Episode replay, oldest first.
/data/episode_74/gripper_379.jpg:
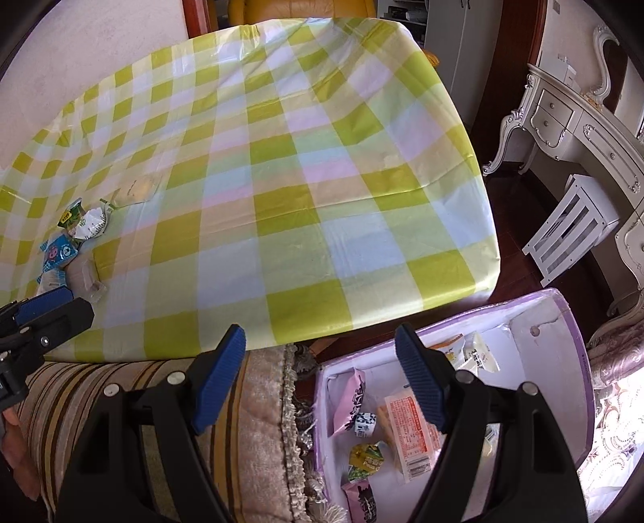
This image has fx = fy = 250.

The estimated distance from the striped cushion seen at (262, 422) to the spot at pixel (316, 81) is 44.7cm.
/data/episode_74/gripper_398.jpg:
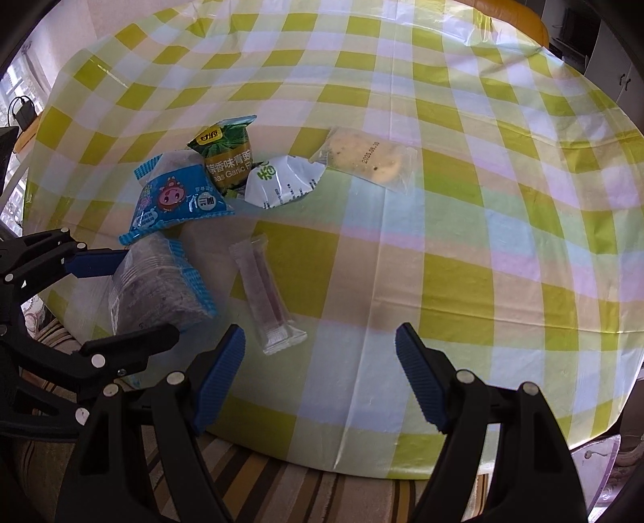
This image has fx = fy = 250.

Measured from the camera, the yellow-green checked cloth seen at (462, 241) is 15.5cm away.
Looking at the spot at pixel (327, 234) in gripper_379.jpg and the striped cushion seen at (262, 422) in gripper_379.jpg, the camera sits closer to the striped cushion seen at (262, 422) in gripper_379.jpg.
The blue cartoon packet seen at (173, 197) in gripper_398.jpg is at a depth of 13.2cm.
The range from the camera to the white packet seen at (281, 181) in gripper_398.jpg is 13.6cm.
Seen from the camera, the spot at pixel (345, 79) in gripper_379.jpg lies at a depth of 28.2cm.
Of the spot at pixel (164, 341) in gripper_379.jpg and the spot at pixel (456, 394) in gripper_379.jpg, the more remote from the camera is the spot at pixel (164, 341) in gripper_379.jpg.
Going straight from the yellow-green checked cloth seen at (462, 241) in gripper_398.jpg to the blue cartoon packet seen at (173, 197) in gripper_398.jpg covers 19.6cm.
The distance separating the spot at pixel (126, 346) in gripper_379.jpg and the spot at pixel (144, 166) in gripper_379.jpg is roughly 28.1cm.
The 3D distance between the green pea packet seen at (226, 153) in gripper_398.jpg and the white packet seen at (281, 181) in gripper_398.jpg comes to 5.5cm.
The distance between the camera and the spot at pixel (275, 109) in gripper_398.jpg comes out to 22.5cm.
